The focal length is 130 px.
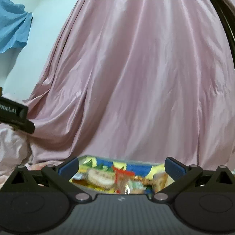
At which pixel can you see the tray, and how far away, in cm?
(102, 160), 51.3 cm

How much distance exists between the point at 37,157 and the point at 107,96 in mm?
434

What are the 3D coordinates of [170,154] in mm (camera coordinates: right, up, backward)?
(244, -172, -569)

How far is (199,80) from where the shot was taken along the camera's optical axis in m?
0.595

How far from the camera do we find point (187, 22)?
599 millimetres

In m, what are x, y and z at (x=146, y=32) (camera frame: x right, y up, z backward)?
(0.150, 0.456, -0.598)

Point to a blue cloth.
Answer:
[2, 30]

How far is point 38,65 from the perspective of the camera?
939 mm

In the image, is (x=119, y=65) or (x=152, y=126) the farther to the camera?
(x=119, y=65)

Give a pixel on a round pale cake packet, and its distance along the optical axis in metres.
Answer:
(100,177), 0.300 metres

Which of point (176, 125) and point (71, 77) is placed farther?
point (71, 77)

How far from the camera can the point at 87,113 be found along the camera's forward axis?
0.563 metres

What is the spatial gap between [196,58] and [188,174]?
0.752 m

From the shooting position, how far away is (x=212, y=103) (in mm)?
511

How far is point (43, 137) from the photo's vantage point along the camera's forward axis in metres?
0.488

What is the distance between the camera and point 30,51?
1000mm

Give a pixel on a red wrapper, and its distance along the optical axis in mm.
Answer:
[122,174], 371 mm

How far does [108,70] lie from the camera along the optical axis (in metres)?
0.608

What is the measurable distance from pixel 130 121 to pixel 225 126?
0.454m

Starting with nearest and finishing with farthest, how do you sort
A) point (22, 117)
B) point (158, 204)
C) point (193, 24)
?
point (158, 204) → point (22, 117) → point (193, 24)

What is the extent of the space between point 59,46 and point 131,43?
40.1 centimetres
